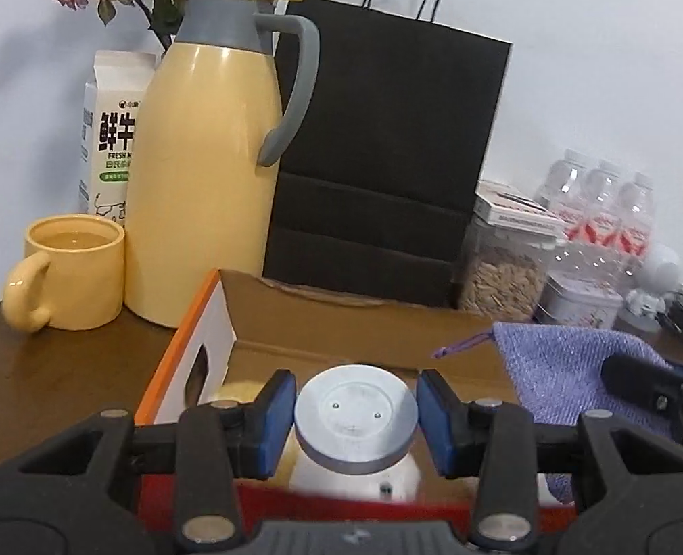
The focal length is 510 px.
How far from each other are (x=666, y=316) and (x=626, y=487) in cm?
80.5

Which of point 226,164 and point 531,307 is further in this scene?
point 531,307

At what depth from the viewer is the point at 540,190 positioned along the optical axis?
0.669 m

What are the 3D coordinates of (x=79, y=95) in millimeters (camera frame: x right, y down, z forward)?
(-368, -249, 604)

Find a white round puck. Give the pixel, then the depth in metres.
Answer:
(354, 418), 0.143 metres

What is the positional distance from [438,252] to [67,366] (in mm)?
410

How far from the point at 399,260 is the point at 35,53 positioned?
590 mm

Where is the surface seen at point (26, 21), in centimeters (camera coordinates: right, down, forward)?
(-46.0, -36.2, 55.6)

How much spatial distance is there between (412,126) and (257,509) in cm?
43.5

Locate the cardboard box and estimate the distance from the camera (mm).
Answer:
(361, 339), 438 mm

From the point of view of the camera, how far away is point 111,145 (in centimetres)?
46.1

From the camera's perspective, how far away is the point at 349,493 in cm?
21.4

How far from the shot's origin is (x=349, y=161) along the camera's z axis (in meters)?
0.547

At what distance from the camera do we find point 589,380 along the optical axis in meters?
0.187

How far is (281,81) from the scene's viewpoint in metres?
0.515

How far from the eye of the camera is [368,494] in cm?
21.7

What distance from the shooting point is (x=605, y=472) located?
0.071m

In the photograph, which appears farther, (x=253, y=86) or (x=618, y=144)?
(x=618, y=144)
